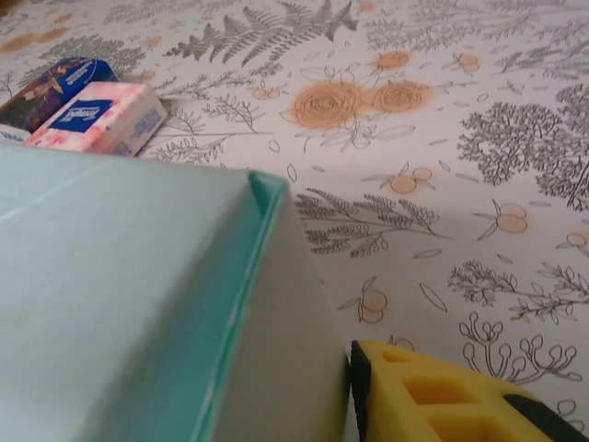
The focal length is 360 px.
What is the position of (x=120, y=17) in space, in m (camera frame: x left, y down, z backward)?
(0.180, -0.206, -0.361)

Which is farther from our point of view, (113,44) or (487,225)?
(113,44)

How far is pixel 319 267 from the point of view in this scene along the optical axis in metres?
0.150

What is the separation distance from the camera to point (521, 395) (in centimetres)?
6.2

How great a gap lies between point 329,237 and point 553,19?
0.688 feet

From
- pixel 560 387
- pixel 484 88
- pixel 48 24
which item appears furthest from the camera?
pixel 48 24

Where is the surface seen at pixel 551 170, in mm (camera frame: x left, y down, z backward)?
(-113, -22, -158)

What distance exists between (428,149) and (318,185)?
0.058 meters

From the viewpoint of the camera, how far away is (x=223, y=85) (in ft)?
0.817

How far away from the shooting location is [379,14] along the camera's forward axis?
0.268 metres

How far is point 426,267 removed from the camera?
0.142 meters

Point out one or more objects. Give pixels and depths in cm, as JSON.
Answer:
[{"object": "dark blue tissue packet", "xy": [50, 87], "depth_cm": 23.2}]

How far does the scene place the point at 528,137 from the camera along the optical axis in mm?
171

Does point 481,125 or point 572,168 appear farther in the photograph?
point 481,125

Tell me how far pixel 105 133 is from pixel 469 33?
0.233 meters

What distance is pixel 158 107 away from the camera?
0.225 metres

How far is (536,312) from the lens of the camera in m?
0.124

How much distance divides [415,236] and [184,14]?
12.44 inches
